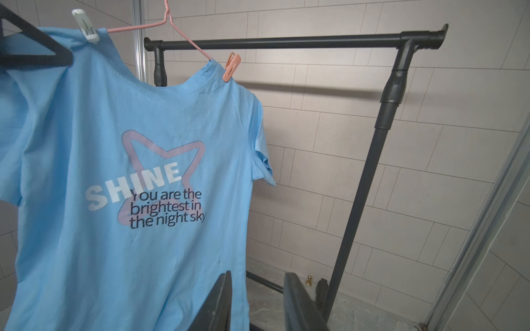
In the camera view, which side of the coral clothespin, left or right, faces toward the gripper? Answer: right
Does the part of the light blue t-shirt at column 114, row 143 fall inside the left half of the frame? Answer: yes
Suppose a grasp at the current spot misses the coral clothespin. Seen from the camera, which side of the coral clothespin did the empty grasp land on, right or left? Answer: right
